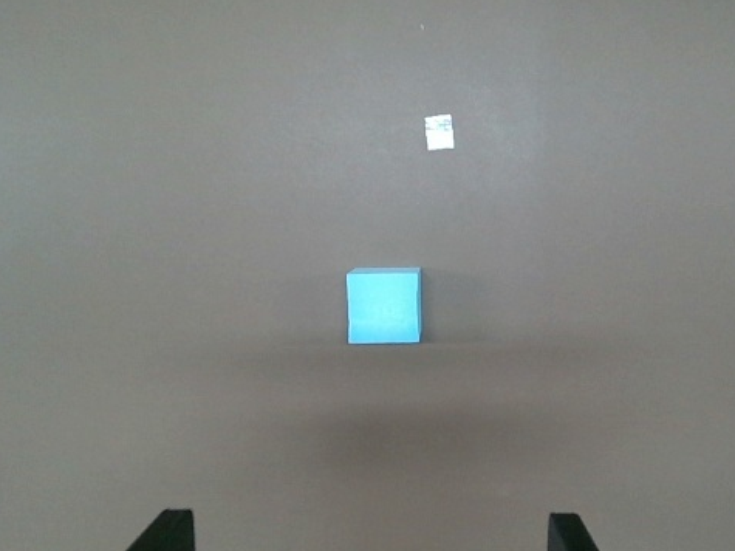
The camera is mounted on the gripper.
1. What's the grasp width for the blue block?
For the blue block, the width is 0.060m.
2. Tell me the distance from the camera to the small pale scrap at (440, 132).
Measured from the camera, the small pale scrap at (440, 132) is 0.544m away.
